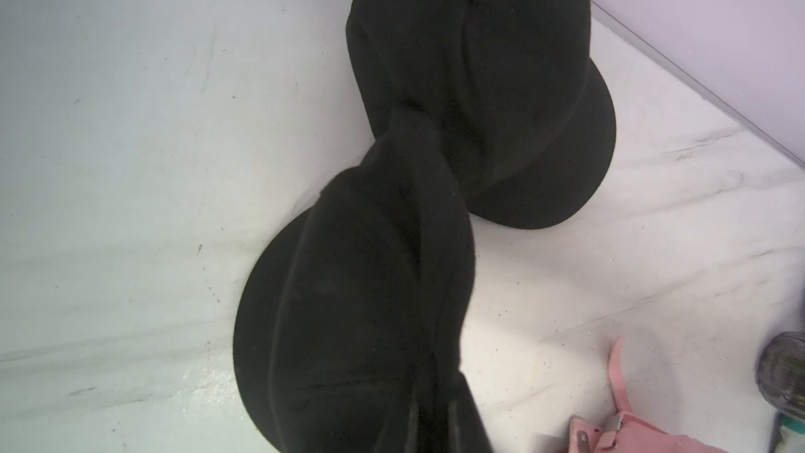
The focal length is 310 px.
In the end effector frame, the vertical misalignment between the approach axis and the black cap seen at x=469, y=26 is 97 mm up.
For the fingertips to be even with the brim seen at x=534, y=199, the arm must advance 205 mm.
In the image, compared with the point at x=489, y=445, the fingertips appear higher.
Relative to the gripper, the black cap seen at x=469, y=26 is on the right.
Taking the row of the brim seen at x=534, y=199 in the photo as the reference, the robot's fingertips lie below it.
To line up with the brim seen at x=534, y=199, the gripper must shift right.
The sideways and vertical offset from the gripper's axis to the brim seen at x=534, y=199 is 91 mm right and 32 mm down.
